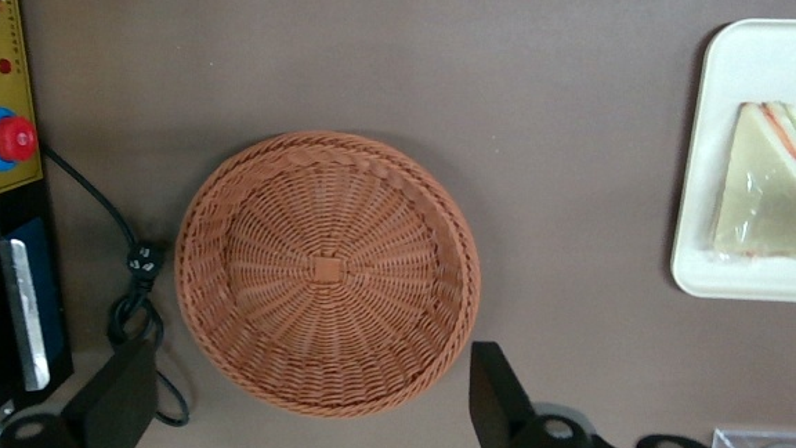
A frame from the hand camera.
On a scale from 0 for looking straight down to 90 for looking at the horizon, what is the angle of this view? 18 degrees
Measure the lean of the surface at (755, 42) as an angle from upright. 89 degrees
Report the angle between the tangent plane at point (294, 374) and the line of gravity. 40 degrees
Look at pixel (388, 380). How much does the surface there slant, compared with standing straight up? 43 degrees
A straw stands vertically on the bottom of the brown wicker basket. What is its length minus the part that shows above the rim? 5 centimeters
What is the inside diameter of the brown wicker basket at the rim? 27 centimeters
